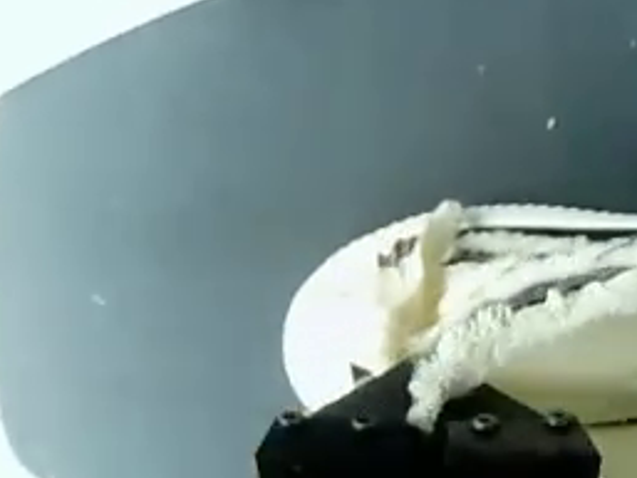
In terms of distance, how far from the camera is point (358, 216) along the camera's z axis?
256mm

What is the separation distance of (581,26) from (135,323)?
0.326 m

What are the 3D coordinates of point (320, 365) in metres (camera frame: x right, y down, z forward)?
(0.000, 0.048, 0.197)

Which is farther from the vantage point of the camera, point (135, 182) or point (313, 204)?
point (135, 182)

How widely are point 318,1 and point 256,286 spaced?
16.1 cm

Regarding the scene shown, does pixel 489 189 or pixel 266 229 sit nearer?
pixel 489 189

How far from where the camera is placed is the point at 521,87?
212 millimetres

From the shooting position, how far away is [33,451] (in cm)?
46.6

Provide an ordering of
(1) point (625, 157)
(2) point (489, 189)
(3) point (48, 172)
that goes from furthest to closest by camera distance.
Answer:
(3) point (48, 172) → (2) point (489, 189) → (1) point (625, 157)

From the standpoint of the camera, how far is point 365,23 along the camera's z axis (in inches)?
10.03

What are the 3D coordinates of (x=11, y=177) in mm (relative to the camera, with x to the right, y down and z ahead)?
(-318, -52, 468)

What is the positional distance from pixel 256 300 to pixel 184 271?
60mm

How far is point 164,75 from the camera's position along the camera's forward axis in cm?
33.6

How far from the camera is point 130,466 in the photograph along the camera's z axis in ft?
1.193

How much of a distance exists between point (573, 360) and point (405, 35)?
17.1 cm

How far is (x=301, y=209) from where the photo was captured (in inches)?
10.77

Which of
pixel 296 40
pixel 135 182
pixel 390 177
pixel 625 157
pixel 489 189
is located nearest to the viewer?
pixel 625 157

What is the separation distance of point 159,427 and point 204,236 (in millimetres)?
142

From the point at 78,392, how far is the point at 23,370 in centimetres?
11.4

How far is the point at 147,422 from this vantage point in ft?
1.137

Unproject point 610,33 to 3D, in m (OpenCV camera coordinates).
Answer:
(0.125, -0.089, 0.190)

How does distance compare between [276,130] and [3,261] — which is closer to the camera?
[276,130]

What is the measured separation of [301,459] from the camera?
81 millimetres
